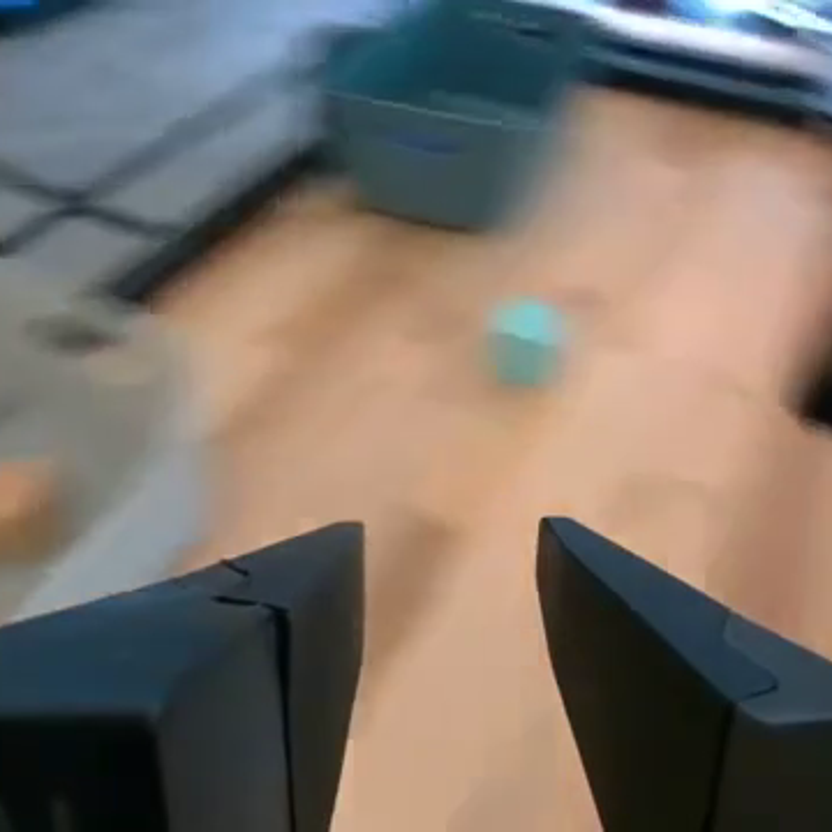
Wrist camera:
The answer for where the cyan cube located at (528, 336) is vertically in the image relative to the teal bin located at (447, 91) is down.
the teal bin located at (447, 91) is the destination; in depth from the camera, the cyan cube located at (528, 336) goes farther
